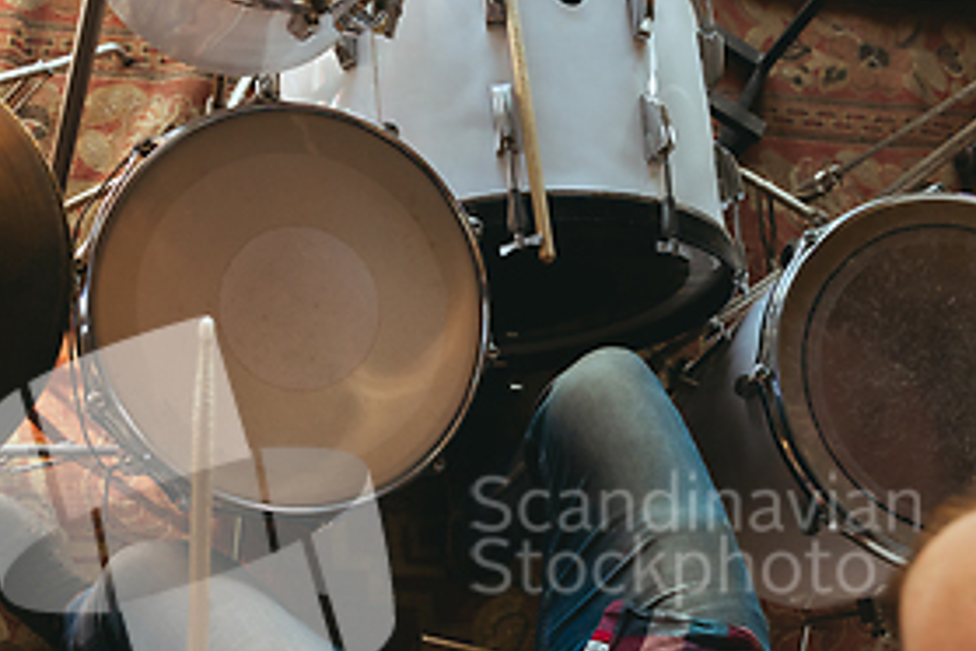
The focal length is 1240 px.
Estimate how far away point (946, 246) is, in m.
1.307
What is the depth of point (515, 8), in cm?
127.2
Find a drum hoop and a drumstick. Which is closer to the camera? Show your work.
Drum hoop: at (372, 134), depth ≈ 117.6 cm
Drumstick: at (201, 505), depth ≈ 86.8 cm
Comparison: 86.8 < 117.6
Closer to the camera: drumstick
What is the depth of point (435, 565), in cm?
165.9
